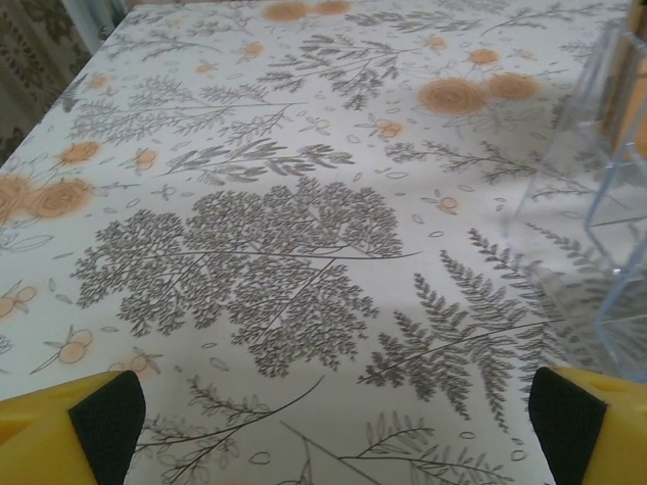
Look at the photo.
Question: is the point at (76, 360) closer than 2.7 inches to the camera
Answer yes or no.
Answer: no

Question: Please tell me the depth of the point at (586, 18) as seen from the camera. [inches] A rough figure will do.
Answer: ~12 inches

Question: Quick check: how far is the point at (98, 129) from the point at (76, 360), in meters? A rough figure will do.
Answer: ~0.16 meters

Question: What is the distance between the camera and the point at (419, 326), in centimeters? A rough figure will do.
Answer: ~16 centimeters

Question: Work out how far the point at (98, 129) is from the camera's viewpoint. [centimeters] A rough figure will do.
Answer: ~26 centimeters

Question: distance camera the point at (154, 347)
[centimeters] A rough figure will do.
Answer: ~16 centimeters

